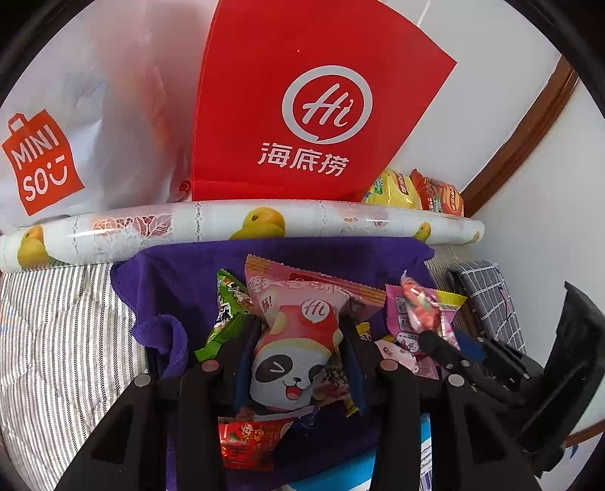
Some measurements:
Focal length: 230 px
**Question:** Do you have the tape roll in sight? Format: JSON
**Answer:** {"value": false}

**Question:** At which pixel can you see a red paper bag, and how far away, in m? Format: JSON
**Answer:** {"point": [303, 113], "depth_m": 0.173}

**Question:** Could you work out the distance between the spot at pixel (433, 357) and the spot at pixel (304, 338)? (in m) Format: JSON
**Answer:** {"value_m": 0.124}

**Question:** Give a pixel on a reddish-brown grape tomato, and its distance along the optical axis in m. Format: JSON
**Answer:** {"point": null, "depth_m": null}

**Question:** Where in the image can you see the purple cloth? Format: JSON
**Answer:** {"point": [181, 279]}

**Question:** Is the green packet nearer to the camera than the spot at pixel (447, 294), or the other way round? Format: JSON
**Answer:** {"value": "green packet"}

